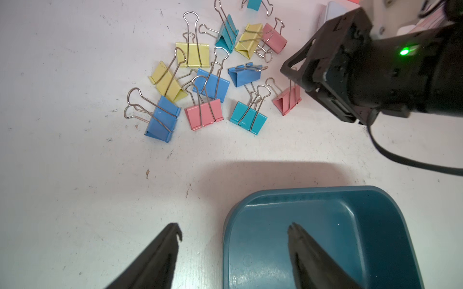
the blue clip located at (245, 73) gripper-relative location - 0.022 meters to the right, then 0.061 meters up, then 0.225 meters forward
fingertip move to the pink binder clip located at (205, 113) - 0.039 meters to the left, then 0.015 meters up, then 0.167 meters forward
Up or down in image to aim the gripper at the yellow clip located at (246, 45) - Up
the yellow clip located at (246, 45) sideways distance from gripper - 0.026 meters to the right
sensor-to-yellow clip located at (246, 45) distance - 0.285 meters
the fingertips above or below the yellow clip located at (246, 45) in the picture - Below
